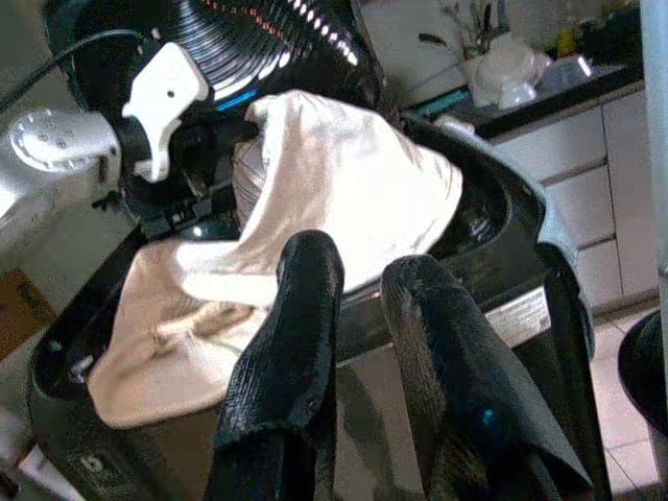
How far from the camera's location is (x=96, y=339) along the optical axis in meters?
0.428

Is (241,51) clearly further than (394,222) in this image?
Yes

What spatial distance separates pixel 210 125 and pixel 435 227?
0.665 feet

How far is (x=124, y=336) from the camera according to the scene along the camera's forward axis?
37.2 centimetres

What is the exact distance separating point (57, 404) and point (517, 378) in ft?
1.328

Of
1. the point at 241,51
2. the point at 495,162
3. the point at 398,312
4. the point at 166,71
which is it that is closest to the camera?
the point at 398,312

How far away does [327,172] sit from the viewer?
1.116ft

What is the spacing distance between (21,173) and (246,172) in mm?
171

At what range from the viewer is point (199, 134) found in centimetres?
34.1

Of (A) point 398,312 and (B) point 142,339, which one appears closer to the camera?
(A) point 398,312

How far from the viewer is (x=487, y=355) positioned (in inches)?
2.49

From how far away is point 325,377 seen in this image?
6.1 cm

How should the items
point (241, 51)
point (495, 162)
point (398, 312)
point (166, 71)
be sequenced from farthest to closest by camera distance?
point (241, 51)
point (495, 162)
point (166, 71)
point (398, 312)

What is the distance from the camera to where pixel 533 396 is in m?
0.061

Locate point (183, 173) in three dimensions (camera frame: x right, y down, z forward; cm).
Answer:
(-12.9, -6.1, 36.2)

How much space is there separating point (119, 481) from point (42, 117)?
12.24 inches

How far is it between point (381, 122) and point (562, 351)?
0.233m

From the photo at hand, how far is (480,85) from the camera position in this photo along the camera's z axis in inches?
32.71

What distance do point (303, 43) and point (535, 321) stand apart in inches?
19.56

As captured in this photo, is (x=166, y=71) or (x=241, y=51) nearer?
(x=166, y=71)

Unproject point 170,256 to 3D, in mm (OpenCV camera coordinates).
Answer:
(-146, 10, 379)

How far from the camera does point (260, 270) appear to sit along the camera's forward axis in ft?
1.146

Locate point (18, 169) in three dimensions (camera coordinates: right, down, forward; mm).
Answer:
(-199, -47, 266)
